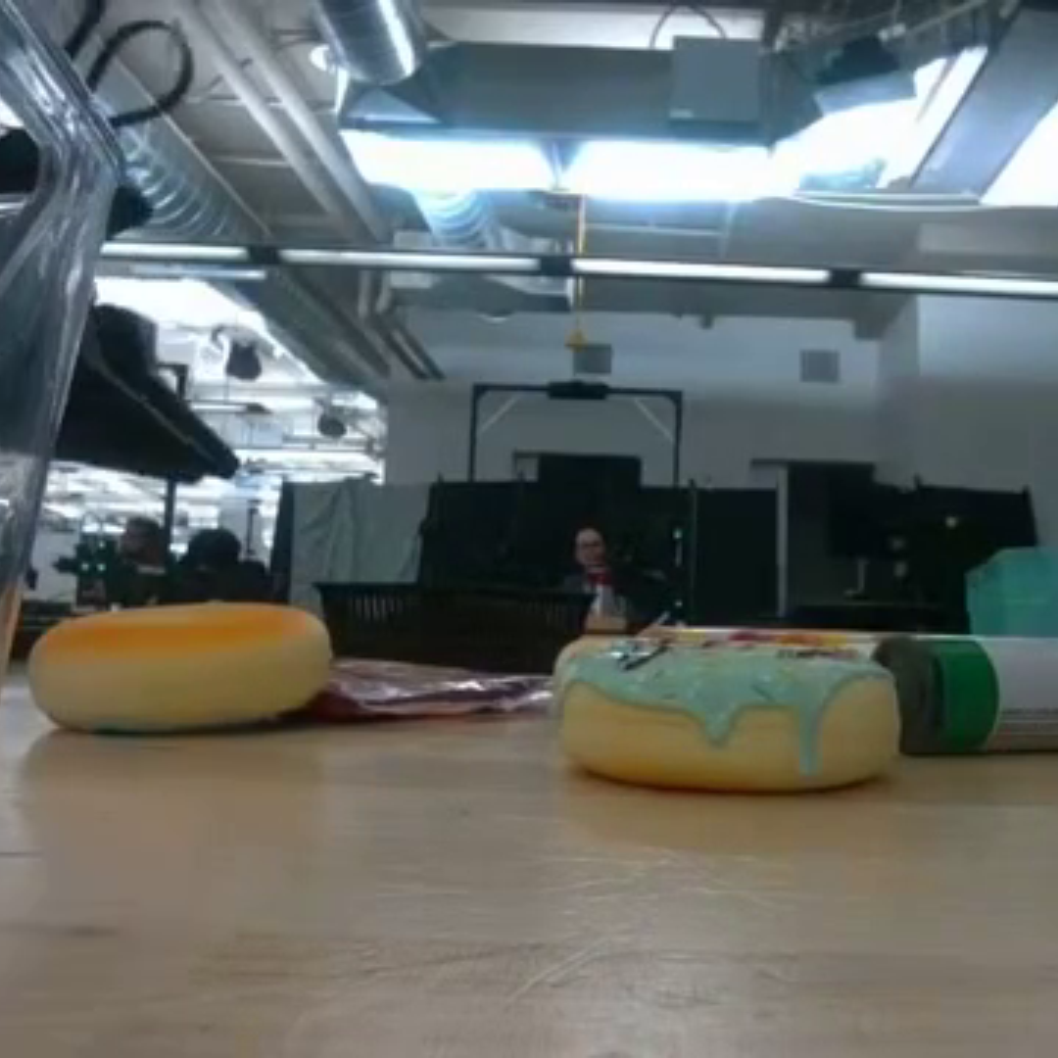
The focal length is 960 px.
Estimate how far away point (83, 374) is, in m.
0.348
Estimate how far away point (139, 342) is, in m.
0.413
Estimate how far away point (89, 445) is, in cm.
35.6
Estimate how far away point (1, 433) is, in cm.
34.3
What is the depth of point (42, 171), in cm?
35.1
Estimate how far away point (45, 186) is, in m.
0.352
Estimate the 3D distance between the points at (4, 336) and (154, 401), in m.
0.084
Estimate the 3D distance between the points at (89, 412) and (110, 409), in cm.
0.7
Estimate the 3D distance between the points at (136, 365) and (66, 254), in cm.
5.0
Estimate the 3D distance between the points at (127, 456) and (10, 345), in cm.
5.4
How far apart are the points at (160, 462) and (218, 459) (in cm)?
4.8
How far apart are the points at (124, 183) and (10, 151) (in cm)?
3.8
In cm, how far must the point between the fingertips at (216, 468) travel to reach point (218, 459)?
2.0
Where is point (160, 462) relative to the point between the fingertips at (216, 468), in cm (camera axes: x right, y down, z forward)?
-0.8, 0.0, -3.0
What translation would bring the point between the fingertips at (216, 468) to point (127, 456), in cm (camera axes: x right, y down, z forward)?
-1.7, -0.2, -3.5
